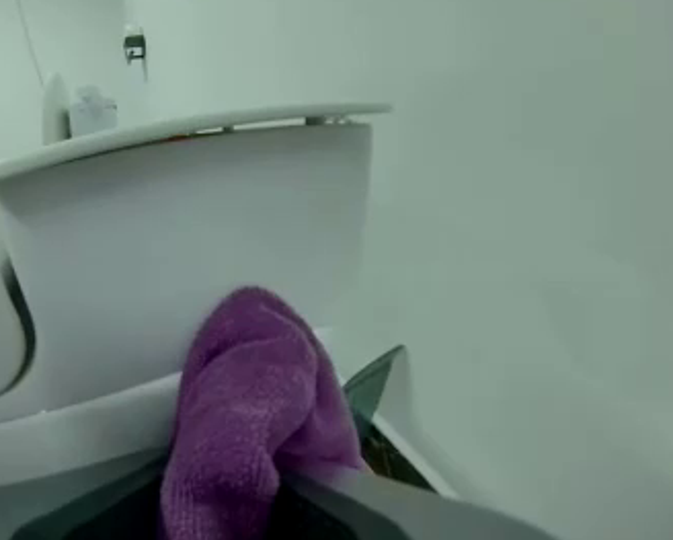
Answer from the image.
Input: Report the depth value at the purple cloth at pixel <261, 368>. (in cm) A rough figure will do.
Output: Around 10 cm
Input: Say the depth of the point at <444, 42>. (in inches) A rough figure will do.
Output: Around 12 in
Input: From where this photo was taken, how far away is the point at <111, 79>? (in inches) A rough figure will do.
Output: Around 77 in
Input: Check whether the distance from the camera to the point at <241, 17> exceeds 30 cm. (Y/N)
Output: Y
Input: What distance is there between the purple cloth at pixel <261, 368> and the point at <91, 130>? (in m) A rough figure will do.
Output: Around 1.17 m
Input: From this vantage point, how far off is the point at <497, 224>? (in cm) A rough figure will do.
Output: Around 31 cm
